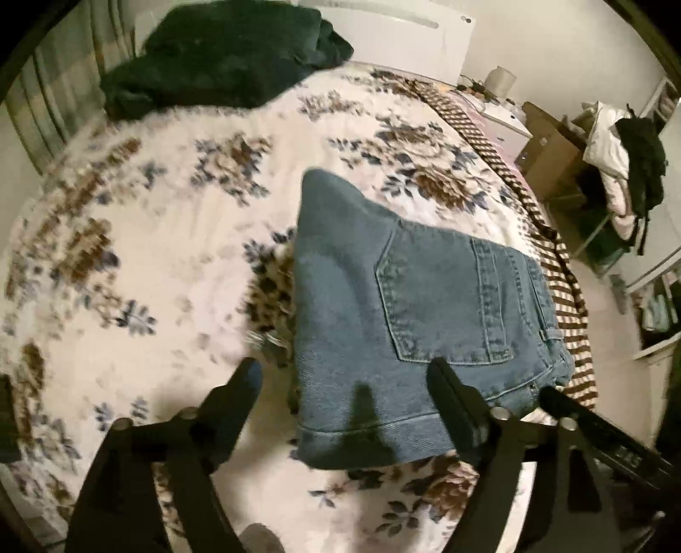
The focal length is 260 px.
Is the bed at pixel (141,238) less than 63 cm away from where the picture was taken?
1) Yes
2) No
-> 1)
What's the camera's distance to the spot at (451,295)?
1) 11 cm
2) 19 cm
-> 2)
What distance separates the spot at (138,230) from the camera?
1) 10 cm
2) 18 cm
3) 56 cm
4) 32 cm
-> 4)
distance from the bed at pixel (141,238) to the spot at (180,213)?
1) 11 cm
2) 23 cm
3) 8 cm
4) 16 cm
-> 3)
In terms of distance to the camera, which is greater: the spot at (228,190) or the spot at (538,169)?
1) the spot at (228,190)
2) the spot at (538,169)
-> 2)
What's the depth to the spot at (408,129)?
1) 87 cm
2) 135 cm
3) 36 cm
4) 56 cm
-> 4)
